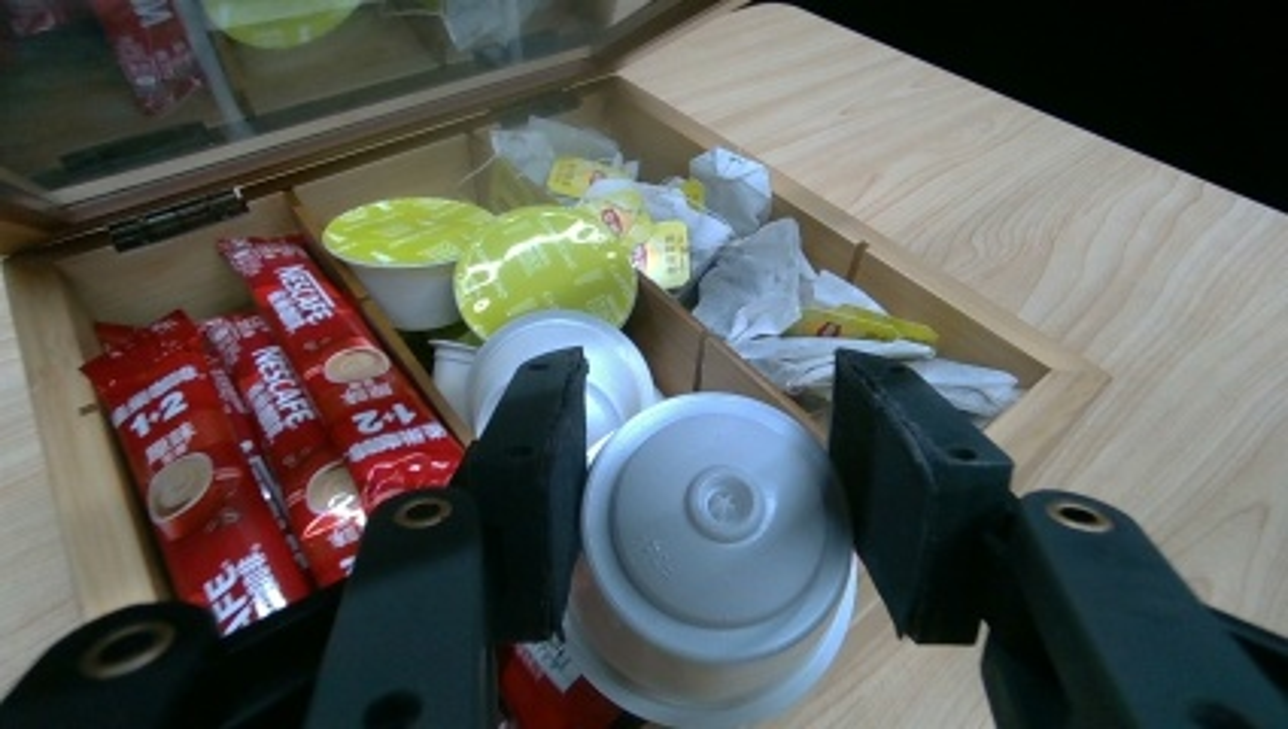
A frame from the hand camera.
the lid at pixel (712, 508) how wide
33 mm
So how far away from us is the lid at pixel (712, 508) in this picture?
80 mm
